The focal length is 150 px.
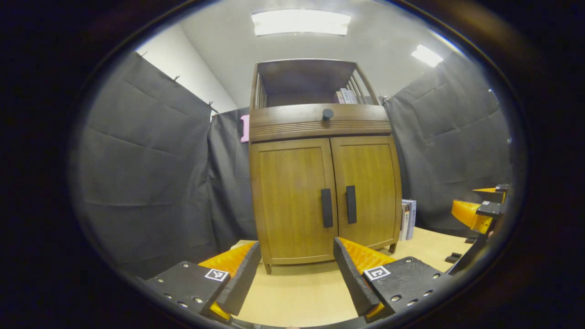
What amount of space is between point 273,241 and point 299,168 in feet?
0.931

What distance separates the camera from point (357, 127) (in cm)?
46.4

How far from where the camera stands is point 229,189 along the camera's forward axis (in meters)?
1.123

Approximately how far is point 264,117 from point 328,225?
1.463ft

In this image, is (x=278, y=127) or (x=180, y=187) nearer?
(x=278, y=127)

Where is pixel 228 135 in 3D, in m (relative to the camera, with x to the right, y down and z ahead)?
(-0.570, -0.307, 1.189)

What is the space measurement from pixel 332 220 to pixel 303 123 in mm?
359

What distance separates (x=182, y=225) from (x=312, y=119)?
1151 millimetres

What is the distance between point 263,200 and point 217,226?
100.0cm

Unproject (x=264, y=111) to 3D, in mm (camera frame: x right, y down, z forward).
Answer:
(-97, -213, 469)

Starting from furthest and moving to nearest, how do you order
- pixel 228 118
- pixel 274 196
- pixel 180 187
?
pixel 228 118, pixel 180 187, pixel 274 196

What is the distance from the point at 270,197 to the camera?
1.409ft

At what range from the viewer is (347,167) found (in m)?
0.435

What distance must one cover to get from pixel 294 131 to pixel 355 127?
21.5 centimetres

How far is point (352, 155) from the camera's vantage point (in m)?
0.440

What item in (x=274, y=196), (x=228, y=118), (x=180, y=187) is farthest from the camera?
(x=228, y=118)

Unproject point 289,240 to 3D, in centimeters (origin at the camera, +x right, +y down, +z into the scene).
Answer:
(-1.2, 27.5, 41.8)

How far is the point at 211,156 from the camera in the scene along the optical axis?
1.159 meters

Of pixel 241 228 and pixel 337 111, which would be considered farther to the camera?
pixel 241 228

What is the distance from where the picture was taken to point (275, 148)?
444 millimetres

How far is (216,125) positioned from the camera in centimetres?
121.0

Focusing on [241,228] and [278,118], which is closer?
[278,118]

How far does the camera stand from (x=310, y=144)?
17.65 inches
